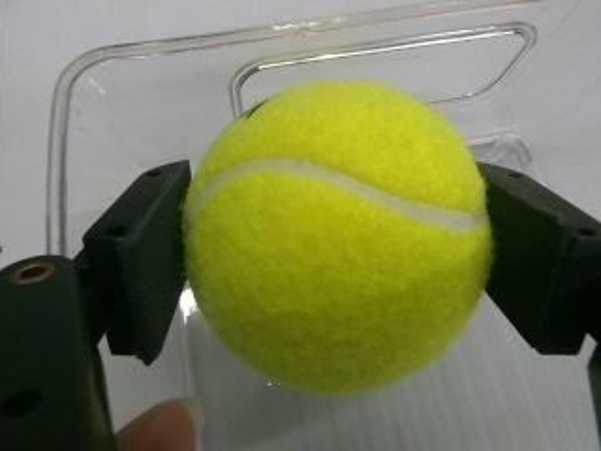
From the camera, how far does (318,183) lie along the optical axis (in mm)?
74

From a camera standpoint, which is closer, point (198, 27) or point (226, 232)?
point (226, 232)

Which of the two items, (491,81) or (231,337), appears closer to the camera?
(231,337)

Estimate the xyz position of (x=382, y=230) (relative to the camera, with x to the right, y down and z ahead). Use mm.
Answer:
(15, 1, 73)

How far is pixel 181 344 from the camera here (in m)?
0.132

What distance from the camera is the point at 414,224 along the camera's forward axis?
75mm

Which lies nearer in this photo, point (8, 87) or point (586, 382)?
point (586, 382)

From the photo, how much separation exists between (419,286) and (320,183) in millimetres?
27

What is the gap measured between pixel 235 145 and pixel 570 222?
2.62 inches

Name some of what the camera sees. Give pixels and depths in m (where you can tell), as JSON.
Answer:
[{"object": "tennis ball", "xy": [337, 233], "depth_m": 0.073}, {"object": "clear plastic tray", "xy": [76, 123]}]

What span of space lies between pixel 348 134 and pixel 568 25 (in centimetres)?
17.8

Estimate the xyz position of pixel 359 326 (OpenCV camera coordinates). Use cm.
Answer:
(1.1, 1.9, 7.7)

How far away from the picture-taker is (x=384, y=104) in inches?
3.27

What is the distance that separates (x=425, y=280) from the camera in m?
0.077

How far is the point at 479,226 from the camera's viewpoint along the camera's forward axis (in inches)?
3.33

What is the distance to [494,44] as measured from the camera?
0.182 meters

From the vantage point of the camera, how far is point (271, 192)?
0.250 ft

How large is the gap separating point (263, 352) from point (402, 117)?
5.6 centimetres
